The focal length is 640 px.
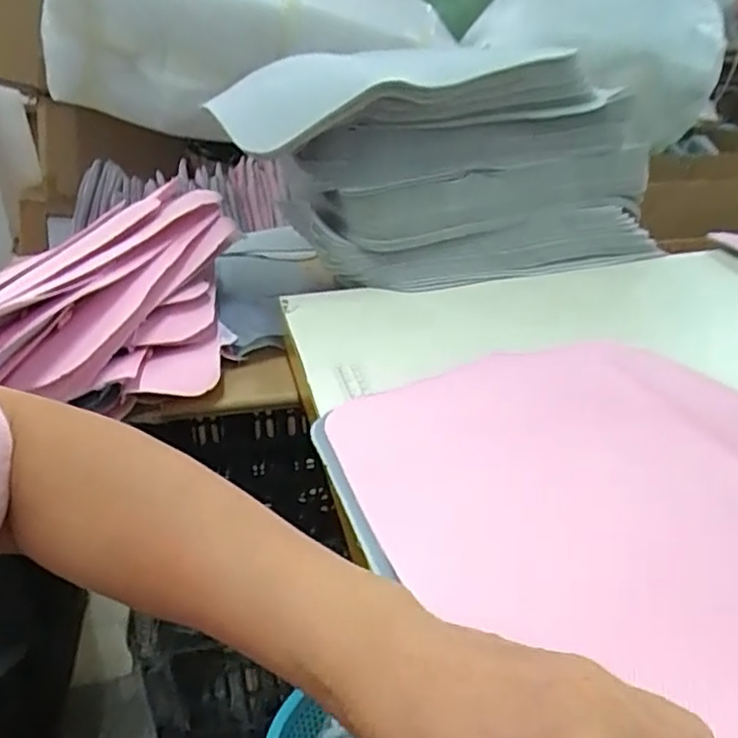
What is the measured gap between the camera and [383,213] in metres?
0.62

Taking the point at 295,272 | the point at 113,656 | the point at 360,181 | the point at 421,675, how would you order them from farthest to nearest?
the point at 113,656, the point at 295,272, the point at 360,181, the point at 421,675

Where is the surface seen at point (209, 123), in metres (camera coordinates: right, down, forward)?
(-0.336, -0.517, 1.354)

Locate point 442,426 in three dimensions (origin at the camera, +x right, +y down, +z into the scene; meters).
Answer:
(0.048, 0.037, 0.418)

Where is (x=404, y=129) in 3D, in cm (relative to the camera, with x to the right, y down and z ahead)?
(3.5, -23.9, 64.0)

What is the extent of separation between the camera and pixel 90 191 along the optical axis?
154.2 centimetres

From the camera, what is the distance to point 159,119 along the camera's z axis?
1.43 meters

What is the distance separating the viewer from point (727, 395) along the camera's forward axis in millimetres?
397

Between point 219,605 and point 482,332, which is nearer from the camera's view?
point 219,605

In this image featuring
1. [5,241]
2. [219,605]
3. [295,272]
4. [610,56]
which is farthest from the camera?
[5,241]

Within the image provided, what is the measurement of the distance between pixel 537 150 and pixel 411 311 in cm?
21.7

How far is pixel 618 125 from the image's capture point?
68.8 cm

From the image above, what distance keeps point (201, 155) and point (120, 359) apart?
1.25m

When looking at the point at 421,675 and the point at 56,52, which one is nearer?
the point at 421,675

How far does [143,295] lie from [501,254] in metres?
0.36

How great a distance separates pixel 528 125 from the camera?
64.8 cm

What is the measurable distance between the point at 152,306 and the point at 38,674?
1.835ft

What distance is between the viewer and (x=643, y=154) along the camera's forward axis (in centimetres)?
71.4

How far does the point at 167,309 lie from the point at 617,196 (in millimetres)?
487

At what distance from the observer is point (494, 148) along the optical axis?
0.67 m

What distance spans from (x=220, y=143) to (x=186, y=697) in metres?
1.23

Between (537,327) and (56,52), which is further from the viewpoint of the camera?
(56,52)

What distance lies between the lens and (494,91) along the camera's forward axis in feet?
1.97
